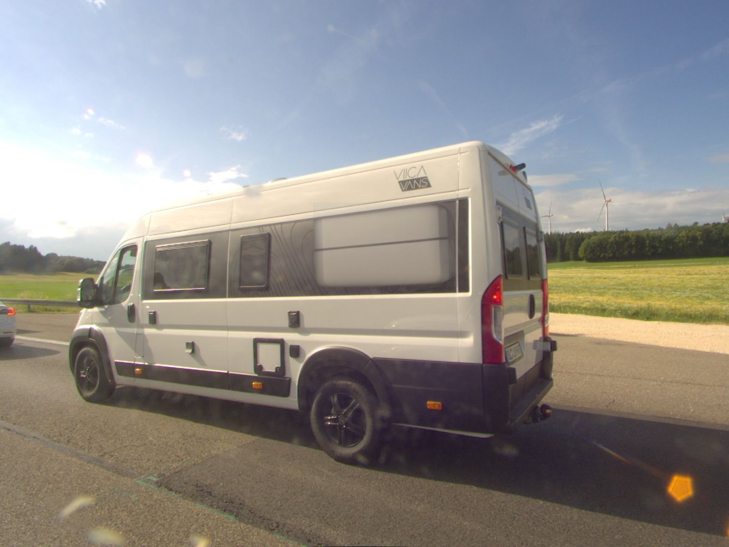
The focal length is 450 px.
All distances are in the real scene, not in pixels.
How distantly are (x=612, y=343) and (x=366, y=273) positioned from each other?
1049cm

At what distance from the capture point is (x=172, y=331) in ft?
16.1

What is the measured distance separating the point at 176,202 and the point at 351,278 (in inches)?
103

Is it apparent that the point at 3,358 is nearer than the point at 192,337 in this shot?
No

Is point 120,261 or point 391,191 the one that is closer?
point 391,191

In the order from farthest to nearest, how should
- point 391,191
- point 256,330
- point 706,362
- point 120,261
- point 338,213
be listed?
1. point 706,362
2. point 120,261
3. point 256,330
4. point 338,213
5. point 391,191

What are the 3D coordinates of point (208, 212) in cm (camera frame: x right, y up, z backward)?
(-168, 63, -480)

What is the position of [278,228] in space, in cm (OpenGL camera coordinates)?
(-81, 41, -422)

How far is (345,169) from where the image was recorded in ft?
13.0

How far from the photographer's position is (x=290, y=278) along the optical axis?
4054mm

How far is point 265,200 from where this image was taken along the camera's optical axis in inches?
172

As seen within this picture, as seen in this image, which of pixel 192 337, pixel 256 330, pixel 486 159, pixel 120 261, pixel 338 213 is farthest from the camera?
pixel 120 261

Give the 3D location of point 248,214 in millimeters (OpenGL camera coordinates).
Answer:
(-1149, 562, -4445)

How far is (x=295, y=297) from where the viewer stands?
4011mm

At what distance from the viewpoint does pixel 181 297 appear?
4930mm

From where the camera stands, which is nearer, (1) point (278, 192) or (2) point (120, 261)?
(1) point (278, 192)

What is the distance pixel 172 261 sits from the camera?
5605 mm

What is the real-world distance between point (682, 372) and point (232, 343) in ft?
25.1

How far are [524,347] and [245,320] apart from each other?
2556 millimetres

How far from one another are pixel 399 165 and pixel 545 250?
2.01 metres

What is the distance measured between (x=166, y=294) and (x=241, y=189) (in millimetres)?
1491

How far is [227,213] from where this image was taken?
15.2ft

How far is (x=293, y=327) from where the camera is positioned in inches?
158
